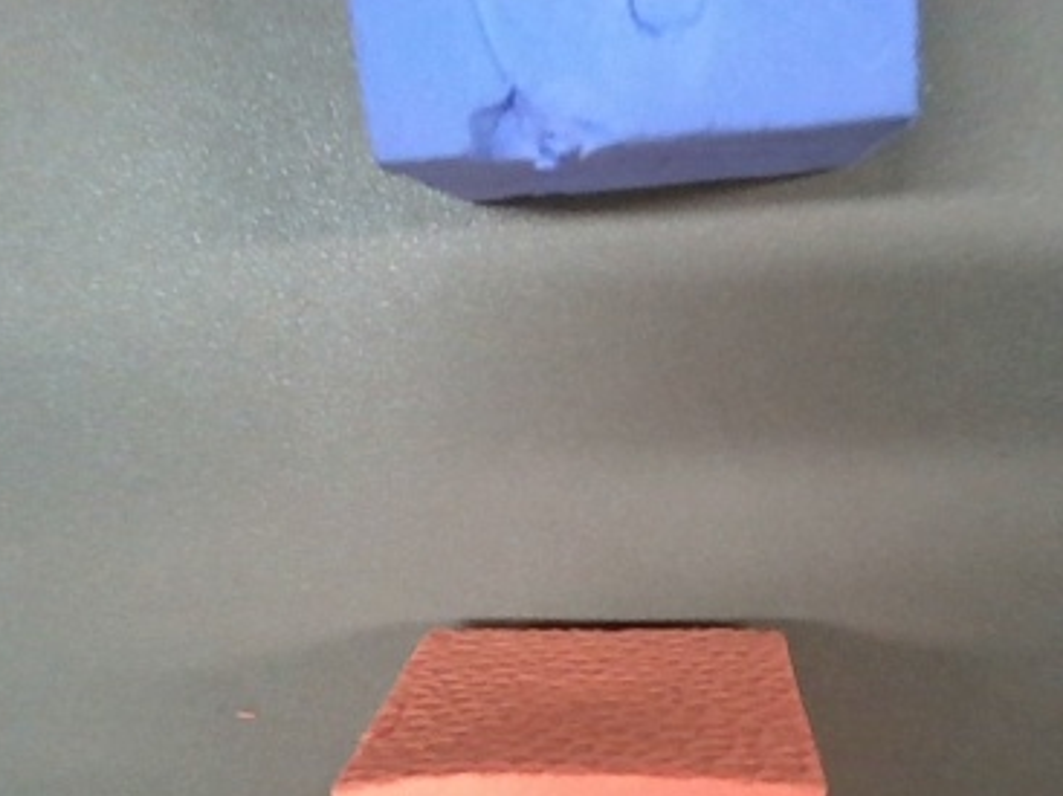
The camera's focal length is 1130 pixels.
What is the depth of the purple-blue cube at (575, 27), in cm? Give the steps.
Physical span: about 6.2 cm
Endpoints: (351, 27), (919, 27)
Apparent span = 919 - 351 = 568 px
Distance = focal length * physical span / apparent span = 1130 * 6.2 / 568 = 12.3 cm
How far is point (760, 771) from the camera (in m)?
0.138
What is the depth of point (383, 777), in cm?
13.5
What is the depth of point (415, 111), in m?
0.124
